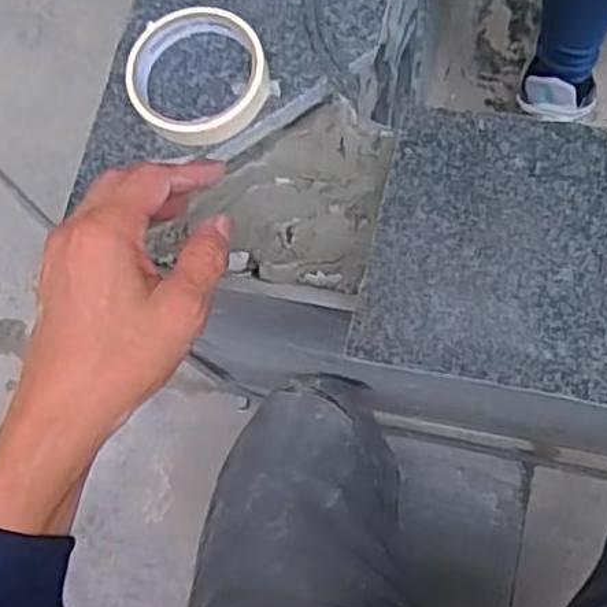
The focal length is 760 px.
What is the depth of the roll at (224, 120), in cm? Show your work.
Endpoints: (124, 80), (270, 80)
Real size ≈ 9.4 cm
Size in pixels = 270 − 124 = 146 px
Depth = focal length × real size / size in pixels = 760 × 9.4 / 146 = 48.9 cm
